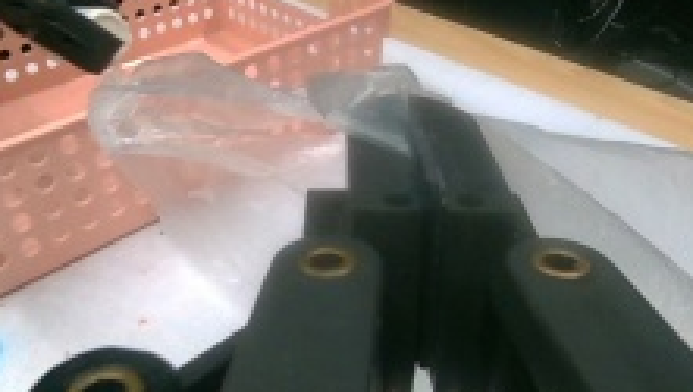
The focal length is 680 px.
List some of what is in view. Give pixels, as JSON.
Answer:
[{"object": "clear plastic bag", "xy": [224, 117]}]

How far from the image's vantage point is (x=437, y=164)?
9.3cm

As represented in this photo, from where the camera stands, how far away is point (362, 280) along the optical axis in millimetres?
72

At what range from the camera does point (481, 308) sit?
0.083m

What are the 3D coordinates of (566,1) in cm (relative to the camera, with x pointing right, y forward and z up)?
(59.7, 180.8, 52.9)

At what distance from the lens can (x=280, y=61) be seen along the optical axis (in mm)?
376

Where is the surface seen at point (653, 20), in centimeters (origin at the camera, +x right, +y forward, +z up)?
(87.3, 188.7, 49.9)

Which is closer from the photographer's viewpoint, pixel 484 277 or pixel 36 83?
pixel 484 277

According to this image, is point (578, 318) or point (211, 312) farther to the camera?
point (211, 312)

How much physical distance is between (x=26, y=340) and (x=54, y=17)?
5.89 inches

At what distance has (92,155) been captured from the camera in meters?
0.322

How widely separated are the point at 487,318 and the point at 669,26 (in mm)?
2041

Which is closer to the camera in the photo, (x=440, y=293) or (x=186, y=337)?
(x=440, y=293)

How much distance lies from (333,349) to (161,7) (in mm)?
520

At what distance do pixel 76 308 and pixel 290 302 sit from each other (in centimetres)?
28.6

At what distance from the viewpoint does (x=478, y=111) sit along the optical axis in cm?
46.0

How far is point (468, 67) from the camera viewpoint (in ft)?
1.736

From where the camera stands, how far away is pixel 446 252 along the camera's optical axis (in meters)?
0.081
